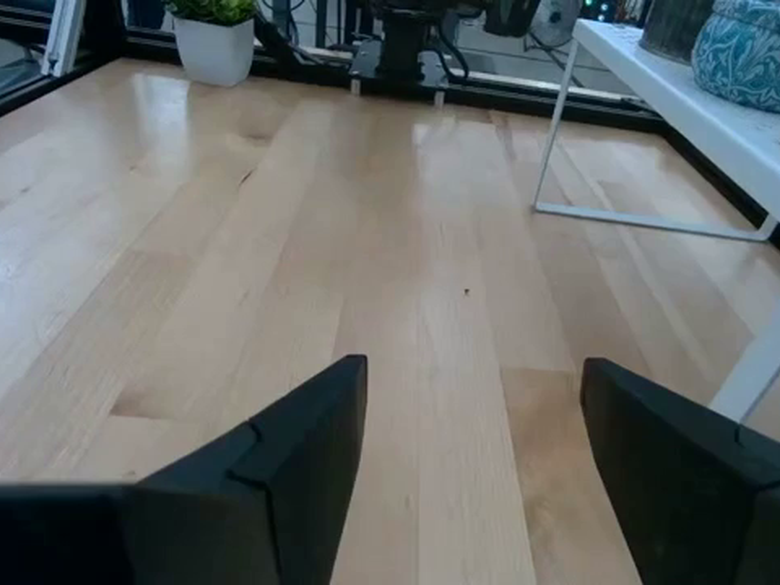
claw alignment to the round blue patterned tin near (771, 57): Right by 129 mm and up by 70 mm
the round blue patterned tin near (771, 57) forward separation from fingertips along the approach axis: 141 mm
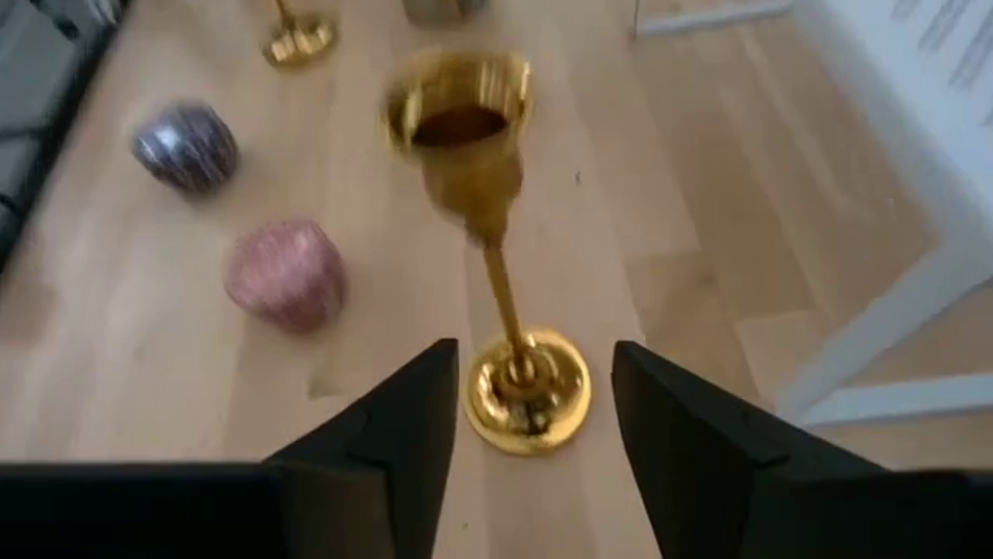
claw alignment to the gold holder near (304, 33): Left by 179 mm and up by 102 mm
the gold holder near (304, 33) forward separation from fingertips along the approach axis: 390 mm
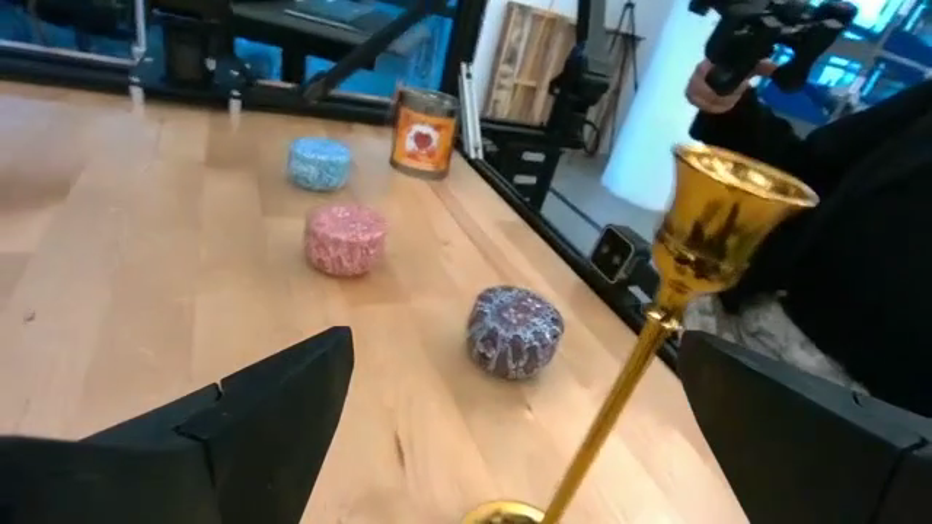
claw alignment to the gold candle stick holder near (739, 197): Right by 48 mm and up by 35 mm
